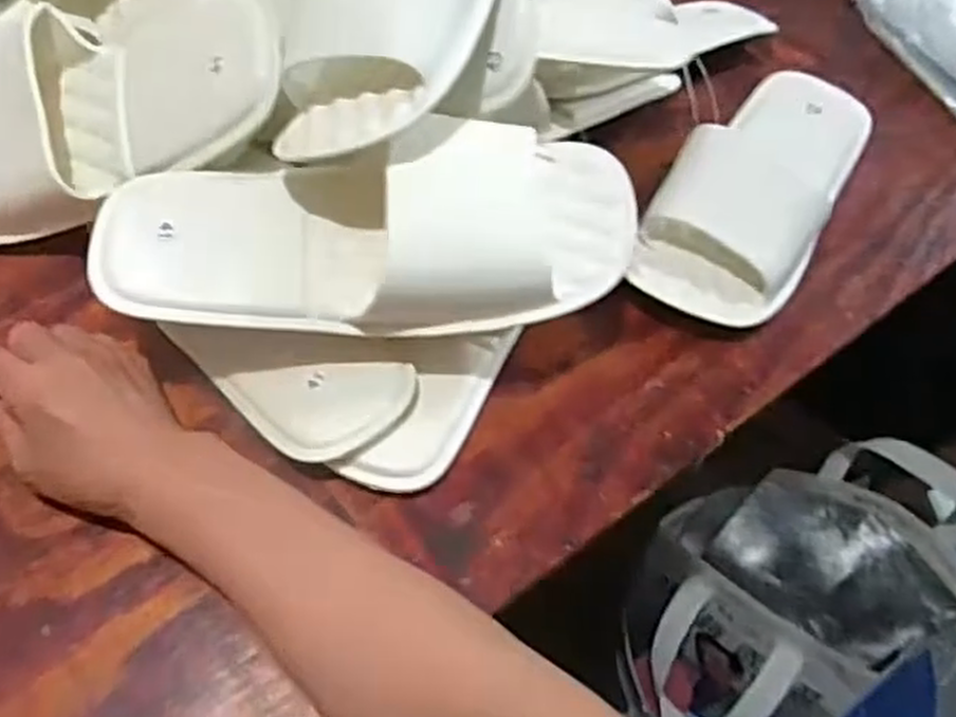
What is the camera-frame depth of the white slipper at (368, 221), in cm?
42.5
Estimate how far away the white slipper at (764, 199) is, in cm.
53.2
